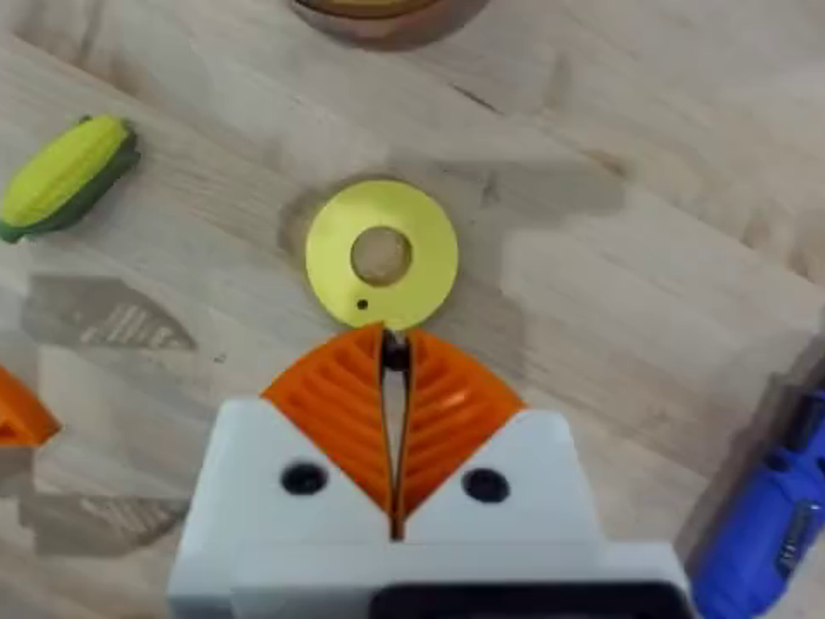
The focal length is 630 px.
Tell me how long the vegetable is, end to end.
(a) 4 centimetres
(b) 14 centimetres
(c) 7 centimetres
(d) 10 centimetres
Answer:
(d)
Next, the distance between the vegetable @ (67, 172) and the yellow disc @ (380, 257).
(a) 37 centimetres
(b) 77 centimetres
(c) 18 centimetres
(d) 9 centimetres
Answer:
(c)
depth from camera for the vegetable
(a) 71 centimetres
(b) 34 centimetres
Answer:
(b)
